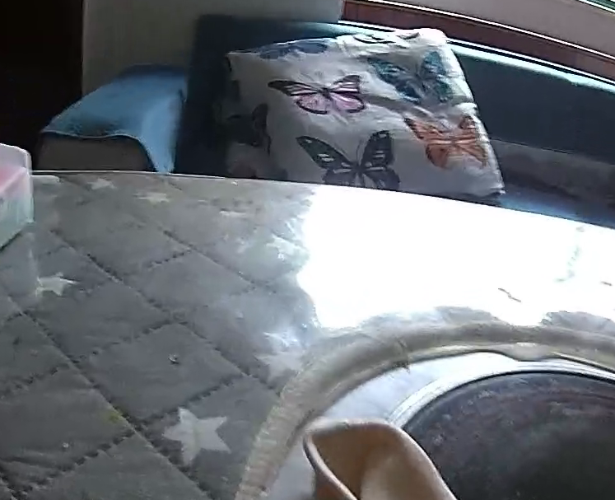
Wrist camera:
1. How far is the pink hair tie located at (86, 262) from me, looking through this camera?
I can't find the pink hair tie in this picture.
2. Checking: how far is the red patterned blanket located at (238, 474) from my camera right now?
There isn't a red patterned blanket in this view.
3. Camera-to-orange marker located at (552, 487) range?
I don't see the orange marker anywhere in the frame.
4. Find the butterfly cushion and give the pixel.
(359, 109)
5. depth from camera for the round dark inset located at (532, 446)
0.23m
